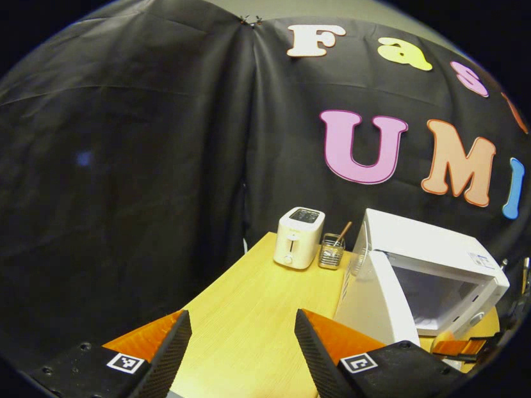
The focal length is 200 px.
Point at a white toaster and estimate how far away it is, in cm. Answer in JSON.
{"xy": [298, 238], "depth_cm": 56.8}
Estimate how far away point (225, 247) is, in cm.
90.4
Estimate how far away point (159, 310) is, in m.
0.597
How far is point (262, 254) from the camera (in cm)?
68.9
